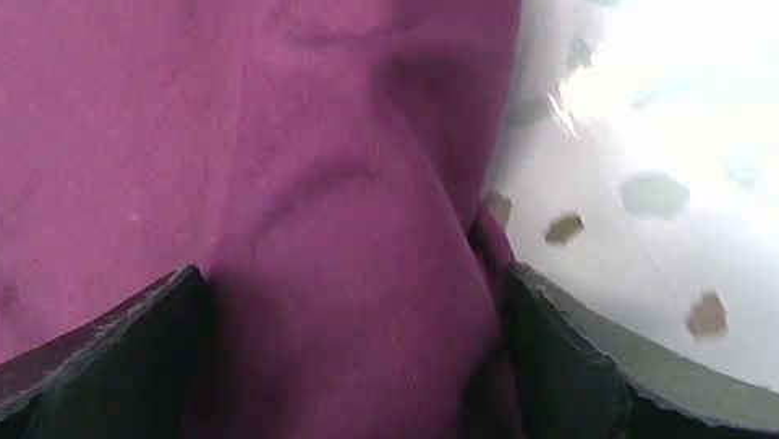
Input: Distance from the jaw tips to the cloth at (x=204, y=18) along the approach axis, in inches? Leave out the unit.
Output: 2.0
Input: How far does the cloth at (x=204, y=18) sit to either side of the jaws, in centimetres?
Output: 3.7 to the left
